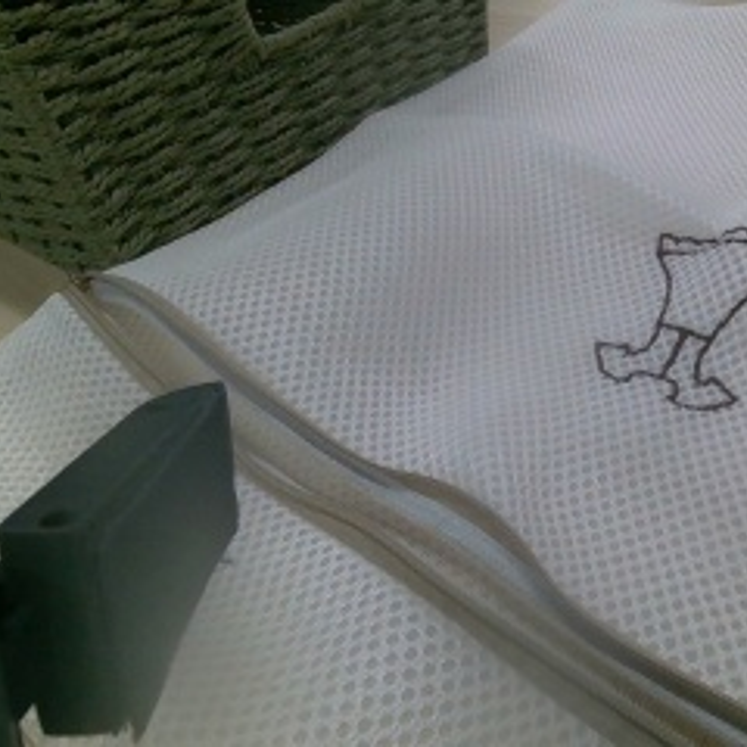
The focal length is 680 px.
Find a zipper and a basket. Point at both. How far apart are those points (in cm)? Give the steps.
Zipper: pixel (421, 530), depth ≈ 17.1 cm
Basket: pixel (91, 119), depth ≈ 22.9 cm
Offset in the image plane ≈ 17.1 cm
Depth offset = 22.9 - 17.1 = 5.8 cm
Distance = √(offset in the image plane² + depth offset²) = √(17.1² + 5.8²) = 18.1 cm
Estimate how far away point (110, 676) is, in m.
0.07
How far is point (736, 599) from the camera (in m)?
0.15
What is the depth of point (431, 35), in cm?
34.8
